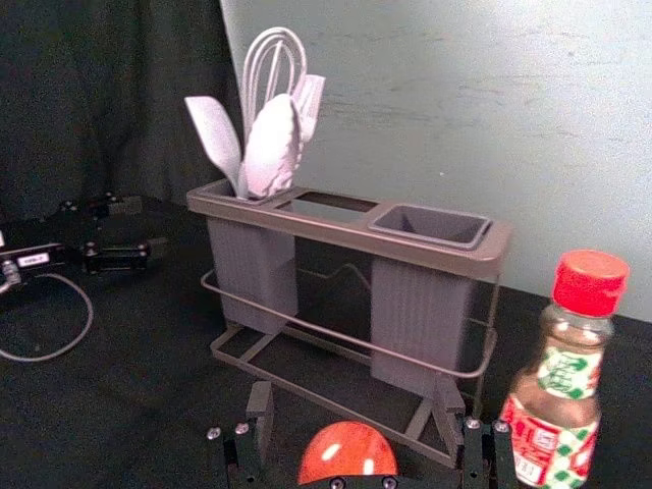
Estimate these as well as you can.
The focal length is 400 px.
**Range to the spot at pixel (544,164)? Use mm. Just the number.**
676

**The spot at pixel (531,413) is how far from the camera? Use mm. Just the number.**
234

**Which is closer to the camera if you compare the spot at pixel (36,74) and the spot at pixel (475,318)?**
spot at pixel (475,318)

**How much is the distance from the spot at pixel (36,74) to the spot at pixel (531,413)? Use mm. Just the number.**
866

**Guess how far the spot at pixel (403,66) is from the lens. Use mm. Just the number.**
736

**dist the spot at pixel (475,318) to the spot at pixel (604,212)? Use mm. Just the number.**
398

